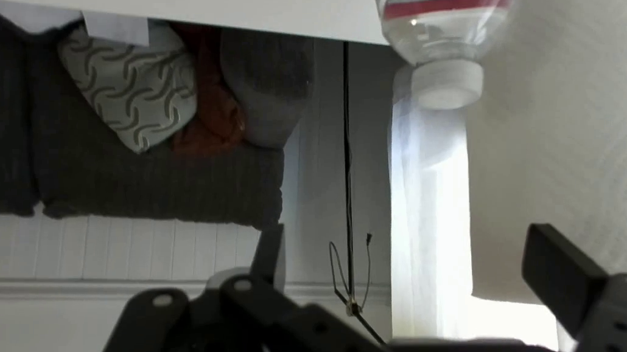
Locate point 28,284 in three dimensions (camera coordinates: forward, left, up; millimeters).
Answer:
(1730, 1088, -418)

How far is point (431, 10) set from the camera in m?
0.180

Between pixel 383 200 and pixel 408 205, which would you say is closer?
pixel 408 205

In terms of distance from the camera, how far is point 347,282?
5.946 ft

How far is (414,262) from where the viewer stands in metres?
1.253

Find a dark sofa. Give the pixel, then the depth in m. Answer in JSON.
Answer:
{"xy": [145, 183], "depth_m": 1.488}

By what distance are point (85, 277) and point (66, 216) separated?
0.291 metres

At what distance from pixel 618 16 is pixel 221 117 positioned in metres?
1.145

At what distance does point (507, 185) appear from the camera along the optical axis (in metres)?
0.239

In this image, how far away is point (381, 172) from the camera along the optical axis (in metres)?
1.813

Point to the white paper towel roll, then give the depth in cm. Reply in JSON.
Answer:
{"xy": [590, 147], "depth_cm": 21.7}

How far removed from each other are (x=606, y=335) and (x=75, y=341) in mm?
1993

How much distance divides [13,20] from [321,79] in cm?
102.2

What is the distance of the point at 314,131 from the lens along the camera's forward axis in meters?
1.815

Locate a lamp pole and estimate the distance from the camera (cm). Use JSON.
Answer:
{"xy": [347, 147], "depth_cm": 176.7}

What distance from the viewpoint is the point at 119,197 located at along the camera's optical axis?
151.0cm

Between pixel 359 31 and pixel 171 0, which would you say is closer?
pixel 171 0

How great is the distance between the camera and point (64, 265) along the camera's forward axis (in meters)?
1.751

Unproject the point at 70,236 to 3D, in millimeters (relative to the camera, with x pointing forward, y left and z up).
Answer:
(1761, 946, -238)

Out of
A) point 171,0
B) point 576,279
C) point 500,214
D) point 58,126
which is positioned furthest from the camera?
point 58,126

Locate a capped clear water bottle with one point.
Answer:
(450, 31)
